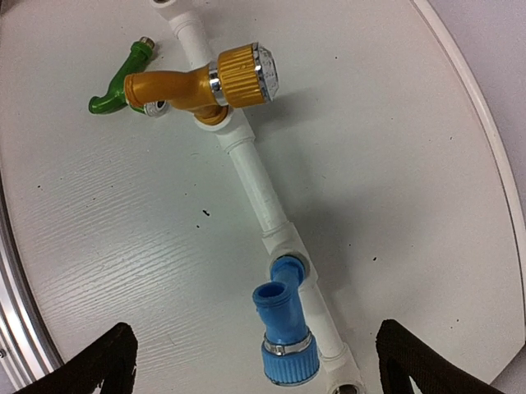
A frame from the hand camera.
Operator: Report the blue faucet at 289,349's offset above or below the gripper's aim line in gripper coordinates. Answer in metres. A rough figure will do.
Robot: Down: 0.07 metres
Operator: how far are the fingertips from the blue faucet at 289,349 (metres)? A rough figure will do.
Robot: 0.08 metres
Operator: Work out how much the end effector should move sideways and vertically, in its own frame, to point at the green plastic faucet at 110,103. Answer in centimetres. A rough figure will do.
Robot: Left: 16 centimetres, then up: 6 centimetres
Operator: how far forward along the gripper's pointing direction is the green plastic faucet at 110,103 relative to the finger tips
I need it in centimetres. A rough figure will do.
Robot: 23 centimetres
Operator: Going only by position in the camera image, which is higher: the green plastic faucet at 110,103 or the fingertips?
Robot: The green plastic faucet at 110,103
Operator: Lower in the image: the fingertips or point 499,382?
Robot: Point 499,382
